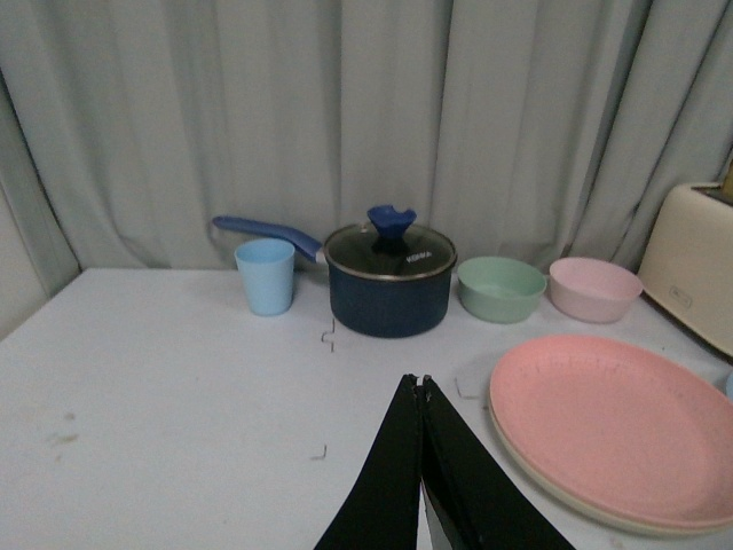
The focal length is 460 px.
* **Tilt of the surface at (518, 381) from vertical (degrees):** 61
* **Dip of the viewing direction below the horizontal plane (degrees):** 28
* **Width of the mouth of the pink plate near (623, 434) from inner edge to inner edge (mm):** 227
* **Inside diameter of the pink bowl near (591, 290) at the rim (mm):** 109
